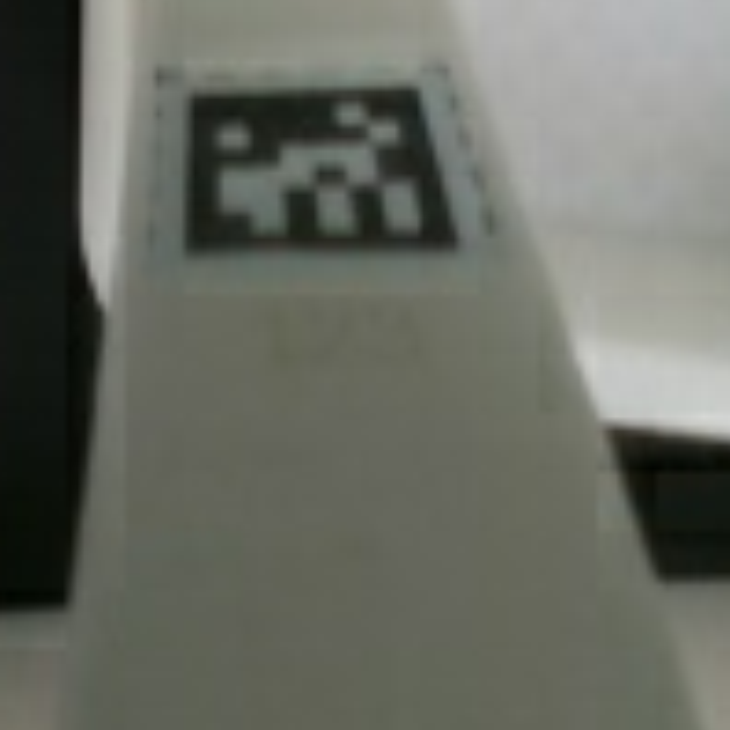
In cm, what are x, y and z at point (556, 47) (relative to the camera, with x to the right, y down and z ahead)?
(2.9, -2.7, 18.1)

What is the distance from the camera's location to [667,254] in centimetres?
19.3

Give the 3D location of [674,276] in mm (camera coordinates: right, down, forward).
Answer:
(50, -8, 193)

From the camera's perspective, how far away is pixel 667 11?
0.597 feet

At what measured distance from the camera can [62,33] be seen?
0.17m

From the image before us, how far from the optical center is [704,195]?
0.19m

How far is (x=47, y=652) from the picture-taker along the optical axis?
191mm

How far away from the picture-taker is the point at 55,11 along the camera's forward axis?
172 mm

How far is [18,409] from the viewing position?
0.19 m

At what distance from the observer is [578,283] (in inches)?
7.46

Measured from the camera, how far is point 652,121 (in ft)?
0.61
